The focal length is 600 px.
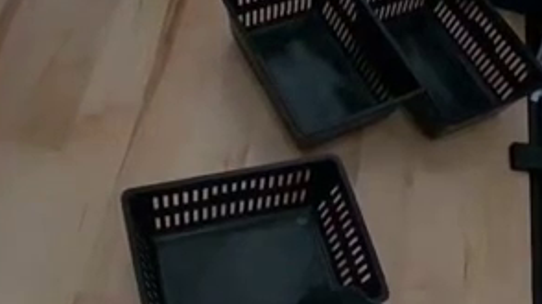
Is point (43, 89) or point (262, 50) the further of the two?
point (262, 50)

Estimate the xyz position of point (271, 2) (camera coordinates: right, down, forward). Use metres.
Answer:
(0.001, -0.130, 0.543)

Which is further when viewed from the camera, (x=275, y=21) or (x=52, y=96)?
(x=275, y=21)

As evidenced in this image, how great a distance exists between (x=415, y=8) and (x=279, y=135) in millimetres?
202

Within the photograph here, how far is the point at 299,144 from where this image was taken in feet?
1.595

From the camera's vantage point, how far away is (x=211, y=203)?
16.96 inches

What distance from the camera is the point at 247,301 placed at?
0.424 meters

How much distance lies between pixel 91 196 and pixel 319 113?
200 mm

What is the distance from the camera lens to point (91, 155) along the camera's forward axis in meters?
0.468

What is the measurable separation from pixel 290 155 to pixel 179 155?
89 millimetres

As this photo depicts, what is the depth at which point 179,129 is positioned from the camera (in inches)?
19.33

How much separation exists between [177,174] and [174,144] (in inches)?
1.06

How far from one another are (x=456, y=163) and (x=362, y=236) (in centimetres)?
15.1

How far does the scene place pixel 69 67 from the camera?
1.665 feet

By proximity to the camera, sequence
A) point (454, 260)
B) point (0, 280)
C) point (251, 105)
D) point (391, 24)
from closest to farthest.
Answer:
point (0, 280)
point (454, 260)
point (251, 105)
point (391, 24)

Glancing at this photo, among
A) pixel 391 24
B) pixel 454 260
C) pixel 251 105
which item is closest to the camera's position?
pixel 454 260

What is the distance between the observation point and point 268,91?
1.671ft

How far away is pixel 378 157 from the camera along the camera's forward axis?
1.654 ft

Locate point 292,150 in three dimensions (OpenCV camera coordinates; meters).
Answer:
(0.017, -0.001, 0.495)

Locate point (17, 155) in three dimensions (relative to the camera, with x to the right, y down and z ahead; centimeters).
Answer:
(-19.2, 0.4, 45.9)

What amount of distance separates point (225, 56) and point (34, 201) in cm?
20.4

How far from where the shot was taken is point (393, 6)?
0.577m
